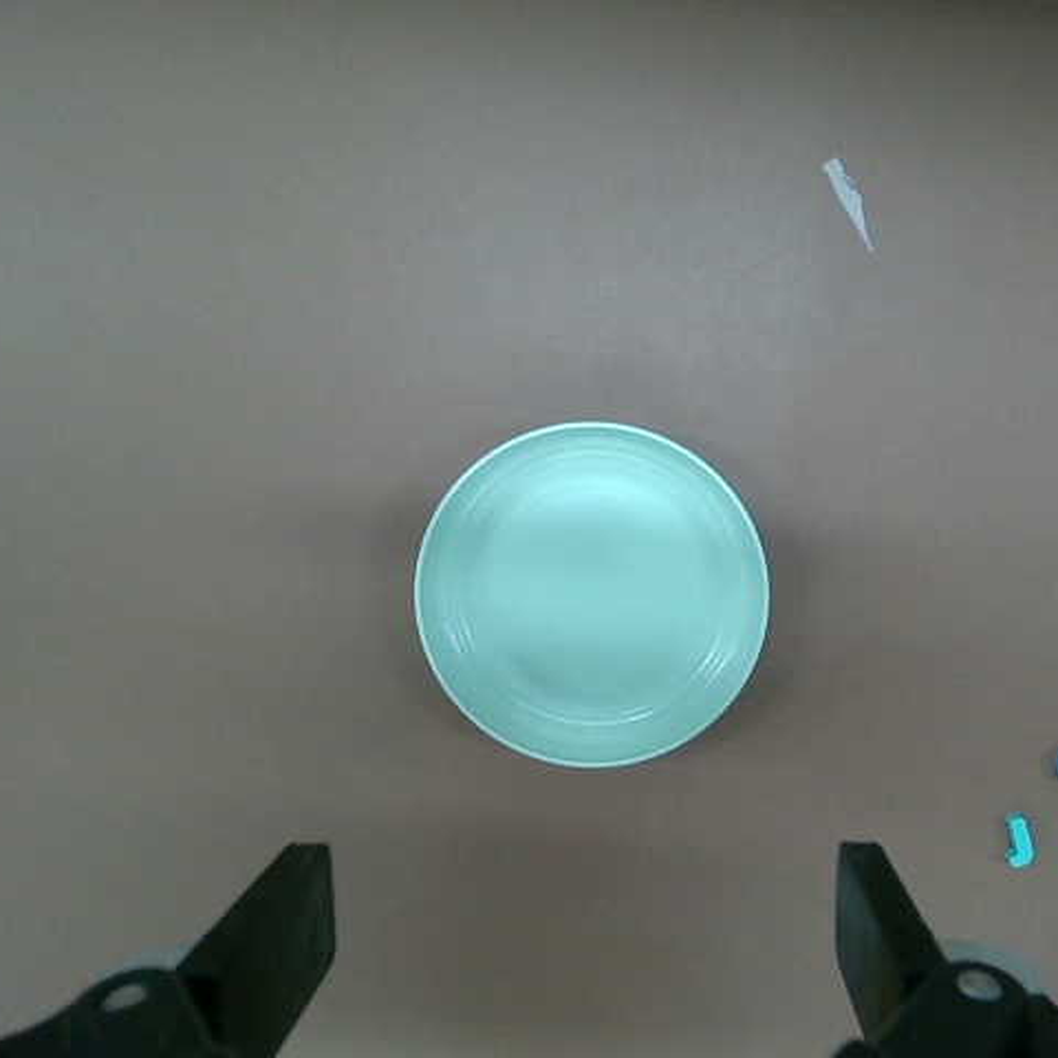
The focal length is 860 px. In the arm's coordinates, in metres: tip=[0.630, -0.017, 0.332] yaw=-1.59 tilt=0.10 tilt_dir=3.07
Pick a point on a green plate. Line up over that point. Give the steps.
Green plate: at (594, 571)
Spot straight below the gripper: (626, 537)
Error right in the image ~ -0.020 m
Error up in the image ~ -0.019 m
Image right, in the arm's axes = (cos(yaw), sin(yaw)) = (cos(-1.59), sin(-1.59)) = (-0.019, -1.000)
Image up, in the arm's axes = (-sin(yaw), cos(yaw)) = (1.000, -0.019)
Move = error right * image right + error up * image up = -0.020 * (-0.019, -1.000) + (-0.019) * (1.000, -0.019) = (-0.019, 0.020) m
Goal = tip + move = (0.630, -0.017) + (-0.019, 0.020) = (0.611, 0.003) m
Distance to move = sqrt((-0.019)**2 + 0.020**2) = 0.028 m
Lined up to begin with (within 0.02 m)? 0.028 >= 0.02, so no
